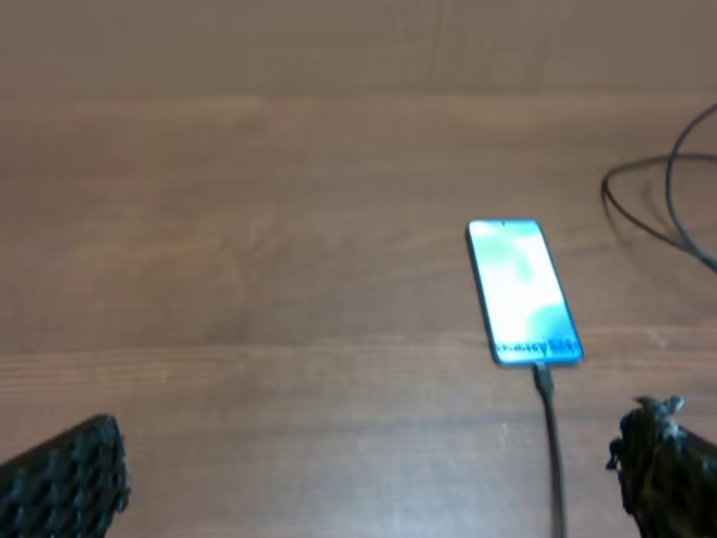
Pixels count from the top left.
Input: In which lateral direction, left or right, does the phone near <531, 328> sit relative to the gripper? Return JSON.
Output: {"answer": "right"}
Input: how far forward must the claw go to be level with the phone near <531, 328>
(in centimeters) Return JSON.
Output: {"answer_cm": 28.5}
